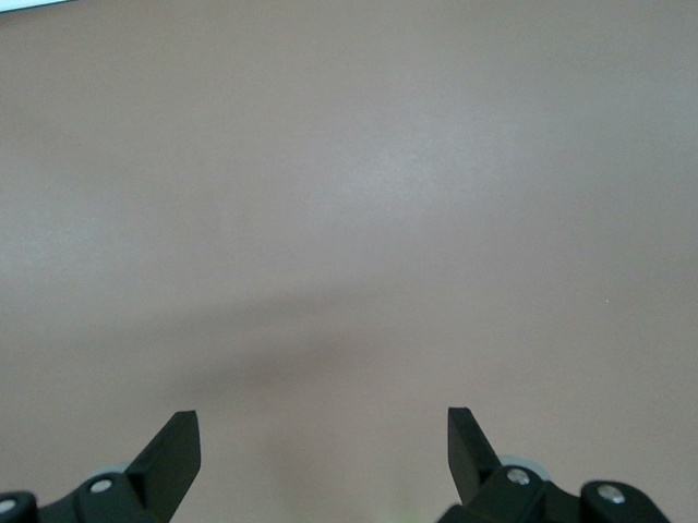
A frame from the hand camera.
the surface at 519,404 depth value - 674 mm.
estimated 3D distance, the surface at 490,163 to the surface at 519,404 - 385 mm.
the surface at 520,235 camera depth - 648 mm.
depth to the surface at 648,479 - 687 mm.
range to the surface at 303,93 - 628 mm.
the surface at 490,163 observed depth - 637 mm.
depth reading for the surface at 300,181 - 641 mm.
3D distance between the surface at 648,479 and the surface at 520,235 - 461 mm.
